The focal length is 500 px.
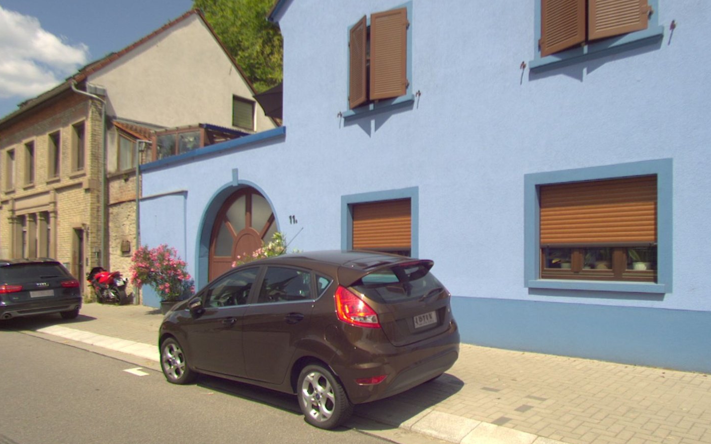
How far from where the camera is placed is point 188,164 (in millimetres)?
13324

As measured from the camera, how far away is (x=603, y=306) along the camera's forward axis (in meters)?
5.96

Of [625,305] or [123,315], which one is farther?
[123,315]

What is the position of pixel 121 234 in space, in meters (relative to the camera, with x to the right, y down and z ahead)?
(-7.18, 0.41, 16.01)

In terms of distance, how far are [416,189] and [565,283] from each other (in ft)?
9.20

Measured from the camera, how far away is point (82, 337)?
31.3ft

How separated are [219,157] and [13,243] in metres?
14.5

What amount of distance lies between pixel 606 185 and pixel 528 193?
981 millimetres

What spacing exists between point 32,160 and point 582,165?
21792mm

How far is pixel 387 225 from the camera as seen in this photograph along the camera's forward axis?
875 cm

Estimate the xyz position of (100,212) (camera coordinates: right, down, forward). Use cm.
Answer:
(-819, -25, 1683)

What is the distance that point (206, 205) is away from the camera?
499 inches

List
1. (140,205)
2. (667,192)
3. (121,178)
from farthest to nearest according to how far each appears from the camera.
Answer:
(121,178) → (140,205) → (667,192)

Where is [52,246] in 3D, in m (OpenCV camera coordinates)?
(-10.71, 0.88, 18.48)

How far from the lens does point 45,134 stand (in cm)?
1960

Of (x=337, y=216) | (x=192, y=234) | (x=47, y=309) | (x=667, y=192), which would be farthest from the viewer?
(x=192, y=234)

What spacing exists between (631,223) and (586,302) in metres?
1.08

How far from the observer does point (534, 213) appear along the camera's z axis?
6675 millimetres

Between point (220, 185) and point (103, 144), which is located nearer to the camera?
point (220, 185)

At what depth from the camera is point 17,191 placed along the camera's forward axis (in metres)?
21.4

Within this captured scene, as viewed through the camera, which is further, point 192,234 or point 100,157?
point 100,157

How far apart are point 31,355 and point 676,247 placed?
9175 millimetres

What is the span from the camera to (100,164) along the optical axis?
16975mm
